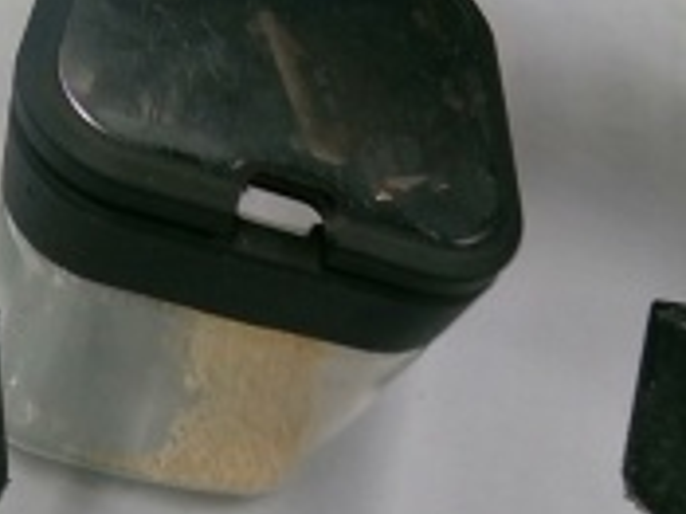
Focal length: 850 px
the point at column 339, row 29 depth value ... 0.14 m
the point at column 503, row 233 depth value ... 0.13 m
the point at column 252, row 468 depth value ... 0.15 m
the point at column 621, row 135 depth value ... 0.32 m
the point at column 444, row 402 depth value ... 0.22 m
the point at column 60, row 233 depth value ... 0.11 m
